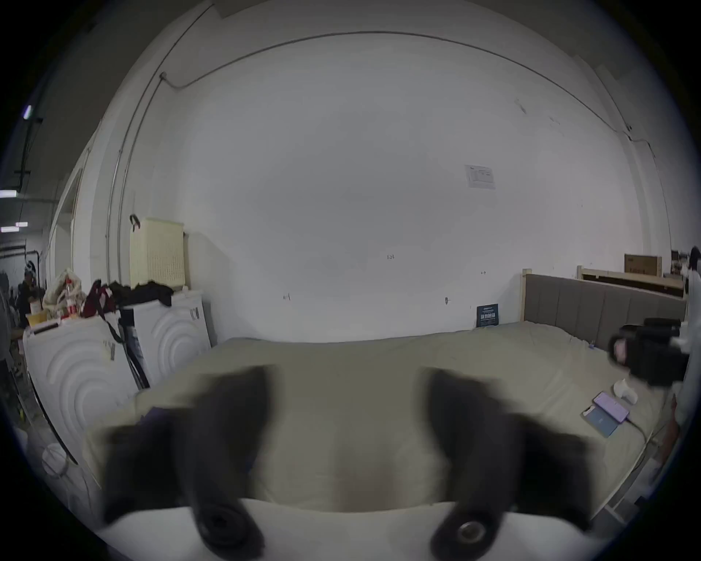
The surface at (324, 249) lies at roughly 1192 millimetres from the camera.
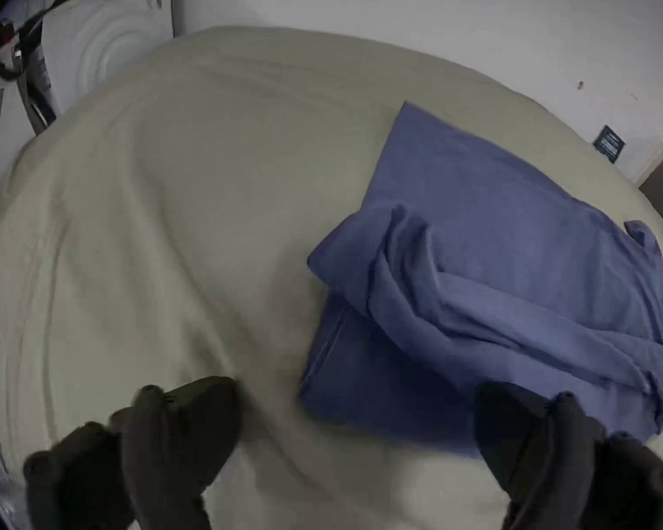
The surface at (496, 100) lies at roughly 381 millimetres from the camera.
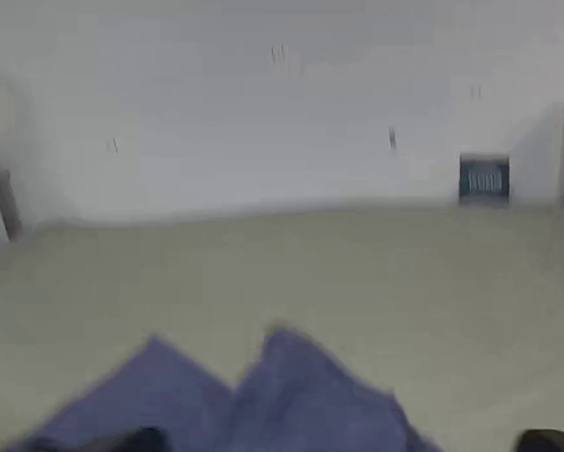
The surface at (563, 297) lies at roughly 473 millimetres from the camera.
